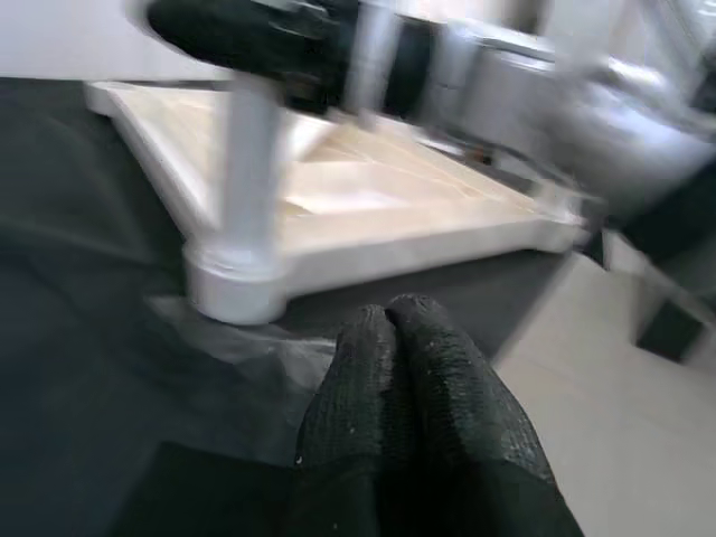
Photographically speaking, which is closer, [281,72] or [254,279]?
[281,72]

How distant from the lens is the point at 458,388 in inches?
2.52

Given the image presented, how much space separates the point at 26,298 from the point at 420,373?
25.5 cm

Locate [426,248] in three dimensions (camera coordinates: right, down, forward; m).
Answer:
(0.049, -0.014, 0.346)

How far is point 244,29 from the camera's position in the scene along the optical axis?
17.1 centimetres

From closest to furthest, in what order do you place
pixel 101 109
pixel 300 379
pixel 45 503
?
1. pixel 45 503
2. pixel 300 379
3. pixel 101 109

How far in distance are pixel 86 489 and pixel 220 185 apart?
0.139 meters

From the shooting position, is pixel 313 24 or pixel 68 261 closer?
pixel 313 24

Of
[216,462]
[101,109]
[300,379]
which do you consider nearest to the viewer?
[216,462]

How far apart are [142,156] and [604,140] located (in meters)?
0.369

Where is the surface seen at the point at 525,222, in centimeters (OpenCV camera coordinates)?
(15.0, -4.1, 41.8)

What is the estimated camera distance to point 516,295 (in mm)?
356

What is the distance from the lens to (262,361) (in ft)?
0.755

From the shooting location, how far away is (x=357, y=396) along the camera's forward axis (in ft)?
0.215

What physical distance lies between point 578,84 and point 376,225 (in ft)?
0.546

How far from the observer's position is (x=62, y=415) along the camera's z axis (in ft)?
0.610

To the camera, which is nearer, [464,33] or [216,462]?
[216,462]

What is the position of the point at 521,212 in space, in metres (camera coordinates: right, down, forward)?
(0.152, -0.053, 0.434)

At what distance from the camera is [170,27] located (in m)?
0.174

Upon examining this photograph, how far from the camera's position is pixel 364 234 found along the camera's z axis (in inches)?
12.14

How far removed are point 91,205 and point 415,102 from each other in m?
0.266

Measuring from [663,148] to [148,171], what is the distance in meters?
0.368

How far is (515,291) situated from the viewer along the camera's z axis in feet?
1.183
